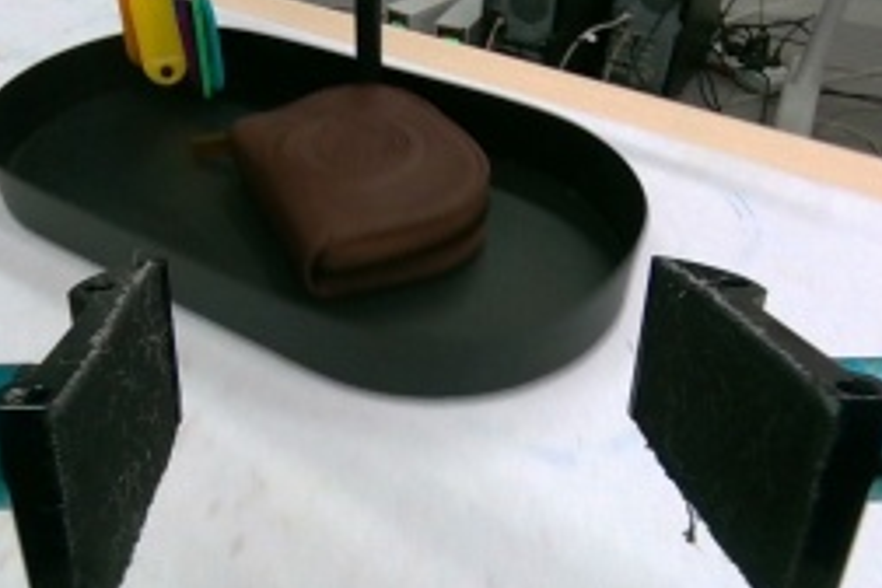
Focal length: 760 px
Sweeping sideways from the photo's centre, which direction gets you to the edge without ever passing the black oval tray @ x=85, y=134, left or right? right
Would a gripper nudging the black oval tray @ x=85, y=134 straight to the image's vertical midline push it left or right? right
